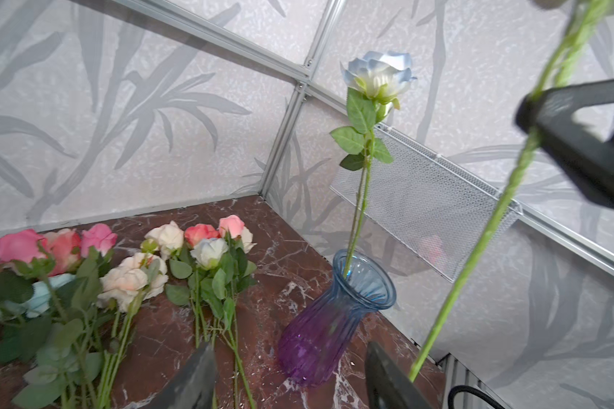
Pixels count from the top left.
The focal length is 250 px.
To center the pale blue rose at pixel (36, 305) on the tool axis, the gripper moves 32.2 centimeters left and 14.9 centimeters down.
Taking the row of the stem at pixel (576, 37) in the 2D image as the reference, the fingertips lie below it.
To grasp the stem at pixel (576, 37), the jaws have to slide right.
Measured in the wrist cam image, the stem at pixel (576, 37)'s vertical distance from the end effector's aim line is 10.6 centimeters up.
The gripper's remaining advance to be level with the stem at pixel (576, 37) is 7.6 centimeters.
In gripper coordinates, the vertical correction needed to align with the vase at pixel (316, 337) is 24.6 centimeters down.
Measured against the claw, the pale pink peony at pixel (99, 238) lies left.
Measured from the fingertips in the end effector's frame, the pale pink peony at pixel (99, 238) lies 30.7 centimeters left, 12.4 centimeters down and 28.6 centimeters forward.
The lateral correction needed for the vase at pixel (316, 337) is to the right.
